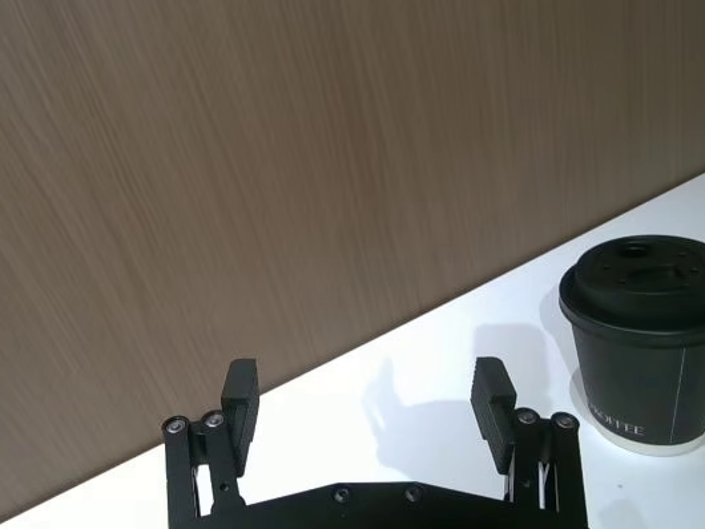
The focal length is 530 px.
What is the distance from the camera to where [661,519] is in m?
0.26

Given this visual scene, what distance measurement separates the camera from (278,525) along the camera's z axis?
111mm

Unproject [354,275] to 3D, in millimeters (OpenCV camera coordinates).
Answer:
(2, 9, 440)

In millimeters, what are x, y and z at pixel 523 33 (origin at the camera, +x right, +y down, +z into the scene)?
(143, -193, 438)

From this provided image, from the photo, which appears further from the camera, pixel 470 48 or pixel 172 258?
pixel 470 48

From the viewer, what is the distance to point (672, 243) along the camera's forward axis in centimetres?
28.5

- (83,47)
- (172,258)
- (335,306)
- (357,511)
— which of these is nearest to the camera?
(357,511)

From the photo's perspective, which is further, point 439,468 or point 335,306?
point 335,306

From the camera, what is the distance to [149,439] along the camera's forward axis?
0.40m

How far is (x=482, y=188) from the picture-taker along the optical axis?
47.1 cm

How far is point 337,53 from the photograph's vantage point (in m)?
0.38

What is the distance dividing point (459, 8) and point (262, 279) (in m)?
0.26

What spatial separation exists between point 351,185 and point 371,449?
198 millimetres

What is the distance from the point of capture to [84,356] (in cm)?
36.3

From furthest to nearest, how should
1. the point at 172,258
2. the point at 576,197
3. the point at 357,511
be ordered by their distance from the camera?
the point at 576,197, the point at 172,258, the point at 357,511

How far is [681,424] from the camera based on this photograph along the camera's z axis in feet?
0.90

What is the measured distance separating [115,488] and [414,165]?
1.103 ft

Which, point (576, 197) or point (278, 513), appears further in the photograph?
point (576, 197)

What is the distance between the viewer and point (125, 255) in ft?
1.16

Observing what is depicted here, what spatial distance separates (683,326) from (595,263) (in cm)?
5.5

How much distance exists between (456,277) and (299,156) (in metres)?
0.19

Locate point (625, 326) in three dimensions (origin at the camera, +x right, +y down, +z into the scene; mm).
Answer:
(131, 30, 250)

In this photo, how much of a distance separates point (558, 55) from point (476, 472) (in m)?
0.36
